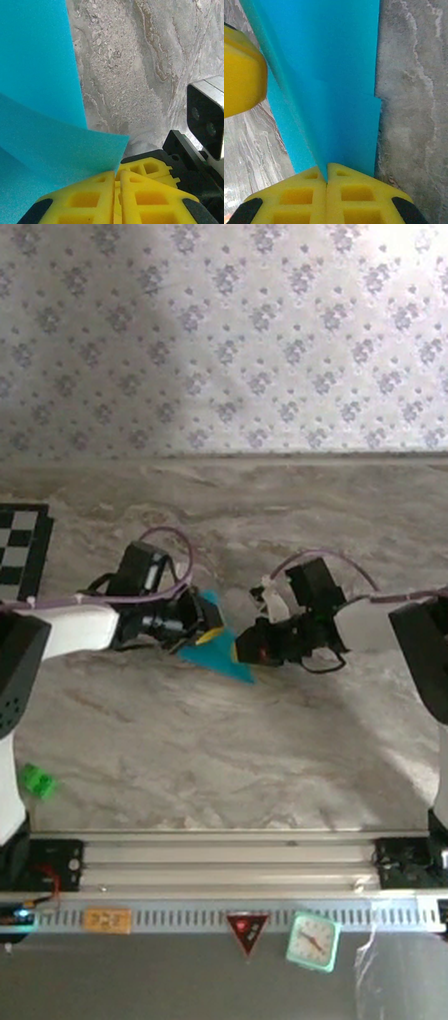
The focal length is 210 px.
What's the straight-line gap from fingertip to the paper at pixel (329, 57)? Answer: That's about 2.0 inches.
